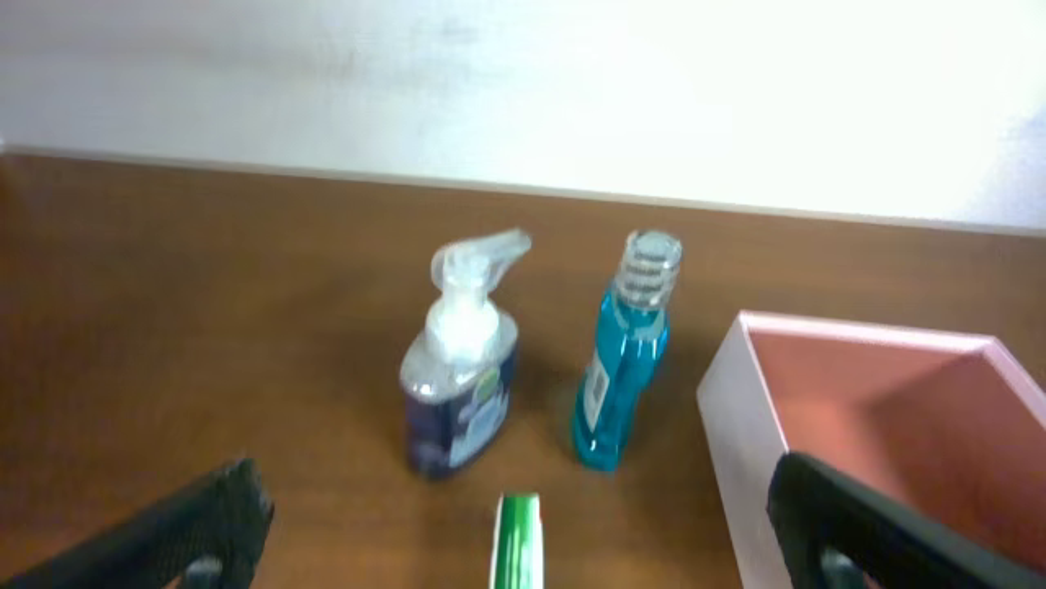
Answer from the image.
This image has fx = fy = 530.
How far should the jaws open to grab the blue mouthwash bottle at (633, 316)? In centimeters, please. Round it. Roughly 4 cm.
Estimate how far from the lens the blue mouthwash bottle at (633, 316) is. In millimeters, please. Roughly 291 mm.
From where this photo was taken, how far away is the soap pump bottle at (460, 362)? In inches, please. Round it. Roughly 12 in.
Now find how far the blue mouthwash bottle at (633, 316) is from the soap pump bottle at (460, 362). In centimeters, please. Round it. Roughly 10 cm.
